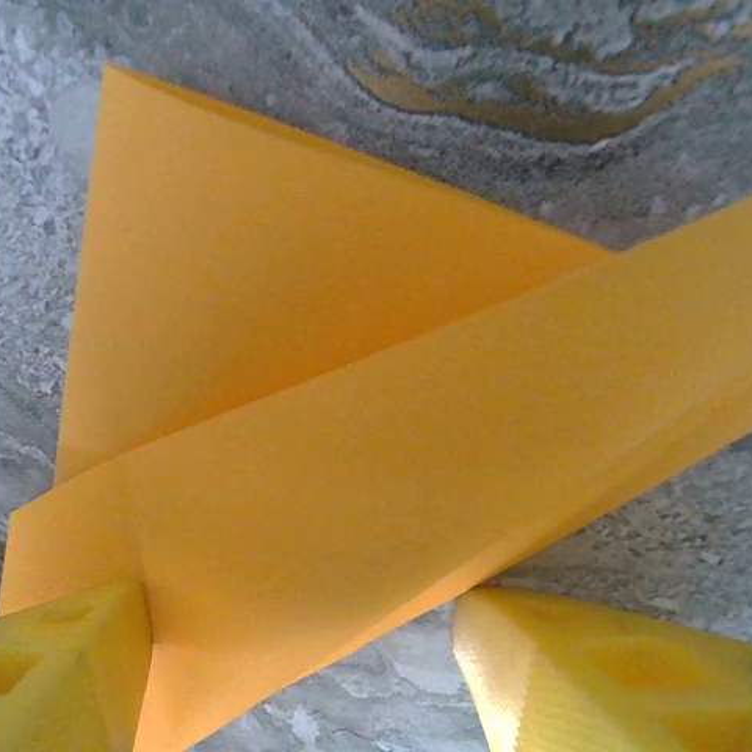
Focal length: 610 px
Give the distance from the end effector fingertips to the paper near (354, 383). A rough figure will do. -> 4cm
